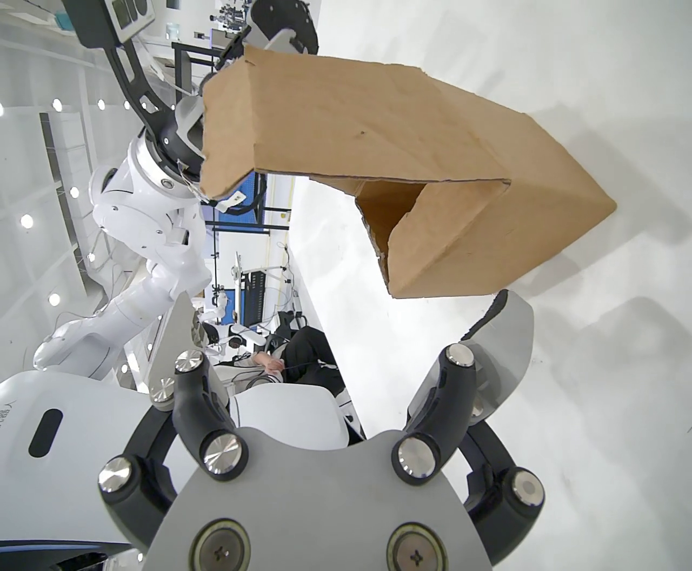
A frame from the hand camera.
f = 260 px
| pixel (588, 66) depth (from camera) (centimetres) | 11.1 |
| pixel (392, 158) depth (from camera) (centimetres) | 8.0 |
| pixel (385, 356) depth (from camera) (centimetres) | 29.5 |
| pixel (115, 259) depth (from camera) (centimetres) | 435.4 |
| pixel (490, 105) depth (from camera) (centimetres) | 12.2 |
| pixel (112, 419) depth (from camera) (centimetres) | 36.6 |
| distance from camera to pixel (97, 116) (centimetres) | 367.2 |
